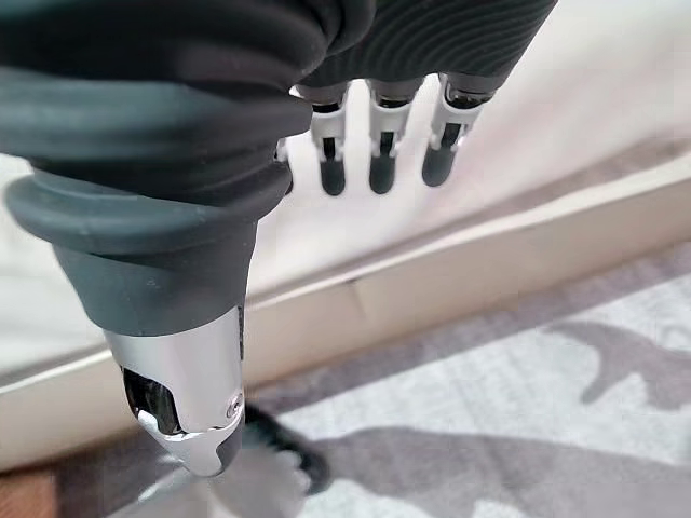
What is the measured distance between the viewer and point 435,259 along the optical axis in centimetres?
43.3

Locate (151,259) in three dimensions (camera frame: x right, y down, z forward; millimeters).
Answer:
(-31, -3, 60)

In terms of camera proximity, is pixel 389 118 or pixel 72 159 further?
pixel 389 118

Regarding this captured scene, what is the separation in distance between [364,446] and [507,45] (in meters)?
0.603

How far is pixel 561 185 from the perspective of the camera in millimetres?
424

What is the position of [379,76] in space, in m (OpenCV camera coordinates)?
(0.015, -0.061, 0.104)

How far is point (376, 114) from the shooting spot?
0.469ft

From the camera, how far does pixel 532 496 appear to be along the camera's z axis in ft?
1.821

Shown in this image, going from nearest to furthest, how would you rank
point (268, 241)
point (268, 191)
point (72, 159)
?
point (72, 159) < point (268, 191) < point (268, 241)

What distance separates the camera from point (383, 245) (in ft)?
1.339

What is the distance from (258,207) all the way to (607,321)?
793 mm

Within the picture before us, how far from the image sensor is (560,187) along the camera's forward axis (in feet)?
1.403

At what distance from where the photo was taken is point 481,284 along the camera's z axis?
44.1 cm

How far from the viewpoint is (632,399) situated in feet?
1.970

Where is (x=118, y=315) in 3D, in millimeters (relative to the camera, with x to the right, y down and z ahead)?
(-41, 8, 65)

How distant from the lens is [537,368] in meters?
0.622

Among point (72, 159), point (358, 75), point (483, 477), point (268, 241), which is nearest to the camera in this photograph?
point (72, 159)

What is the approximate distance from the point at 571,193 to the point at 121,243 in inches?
20.67

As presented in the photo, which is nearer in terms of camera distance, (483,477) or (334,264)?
(334,264)

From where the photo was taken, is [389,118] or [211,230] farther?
[389,118]

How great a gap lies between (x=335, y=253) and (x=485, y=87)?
0.277 metres

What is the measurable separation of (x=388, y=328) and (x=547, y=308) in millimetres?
412
